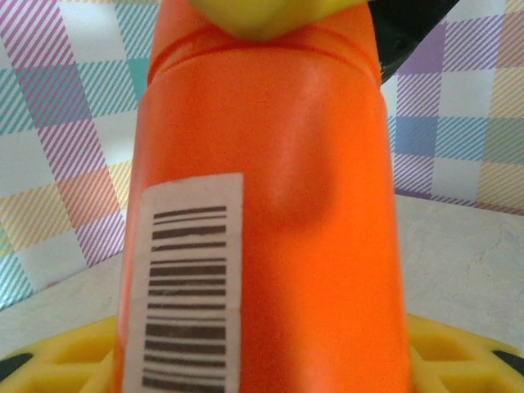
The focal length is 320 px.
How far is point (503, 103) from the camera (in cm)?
58.7
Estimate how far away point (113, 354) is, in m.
0.059
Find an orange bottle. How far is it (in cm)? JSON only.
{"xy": [284, 114], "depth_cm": 5.1}
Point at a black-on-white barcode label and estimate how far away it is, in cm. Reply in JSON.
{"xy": [182, 348], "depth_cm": 4.8}
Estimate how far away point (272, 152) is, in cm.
5.0
